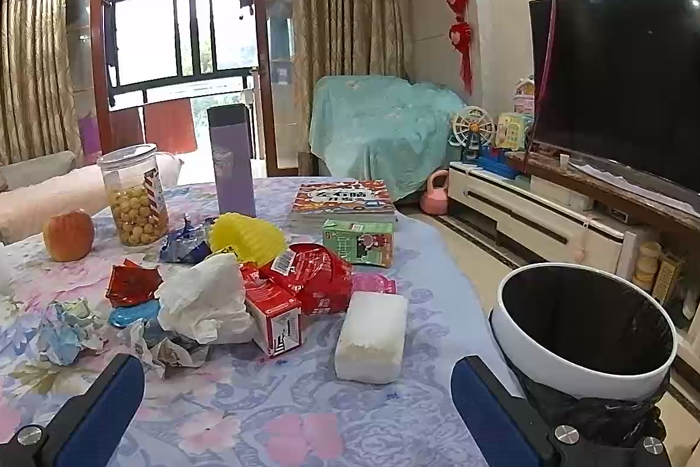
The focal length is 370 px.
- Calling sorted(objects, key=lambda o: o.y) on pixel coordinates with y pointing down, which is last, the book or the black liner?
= the black liner
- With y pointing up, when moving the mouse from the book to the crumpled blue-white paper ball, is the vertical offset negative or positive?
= negative
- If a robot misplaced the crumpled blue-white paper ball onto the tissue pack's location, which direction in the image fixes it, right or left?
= left
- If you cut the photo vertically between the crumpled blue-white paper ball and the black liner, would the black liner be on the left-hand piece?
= no
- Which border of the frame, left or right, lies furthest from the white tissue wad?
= right
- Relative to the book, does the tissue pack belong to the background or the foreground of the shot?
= the foreground
